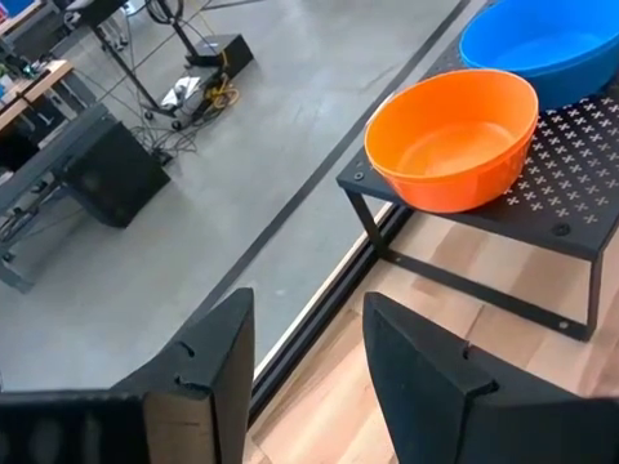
Q: How far away from the viewer does the spot at <498, 217> sit? I need it in meters. Round it. Number only.
A: 0.3
Q: How far away from the viewer does the spot at <298, 76> sit? I need it in meters. Round it. Number only.
A: 2.8
Q: How far away from the viewer does the spot at <186, 188> sit? I need it in meters. Round it. Number only.
A: 2.5
